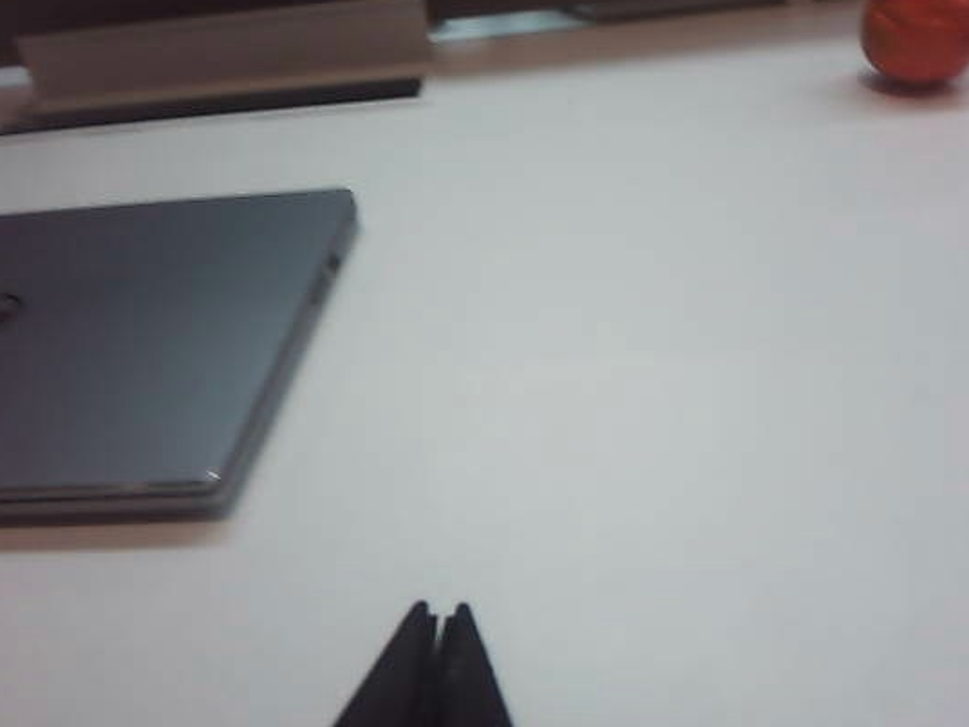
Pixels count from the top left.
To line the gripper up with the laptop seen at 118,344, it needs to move 174 mm left.
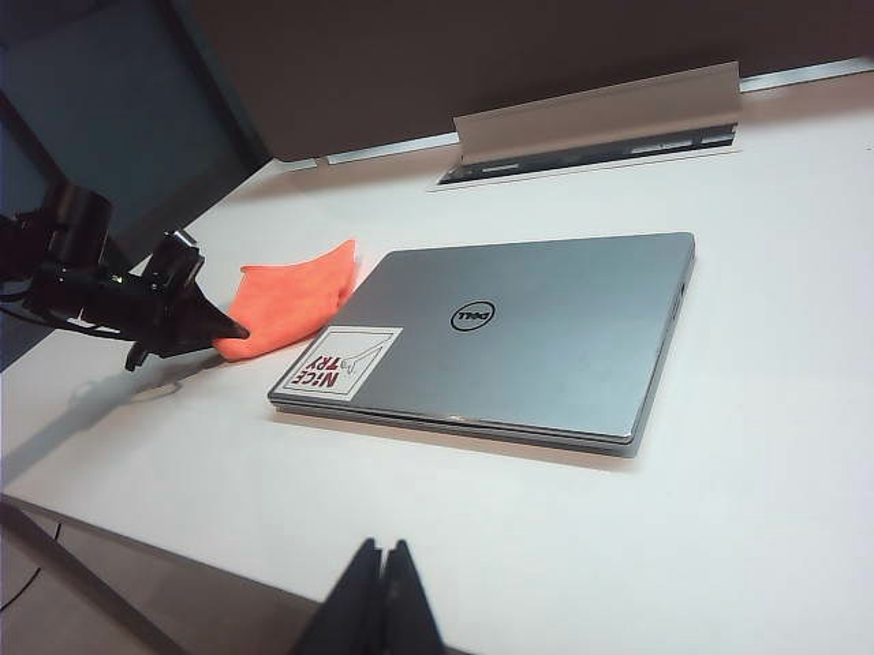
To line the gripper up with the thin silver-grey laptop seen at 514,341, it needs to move 56 mm right.
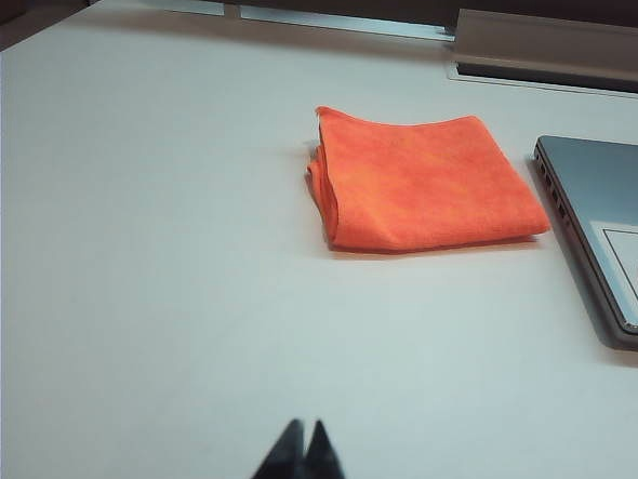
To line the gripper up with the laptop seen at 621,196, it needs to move 205 mm right.
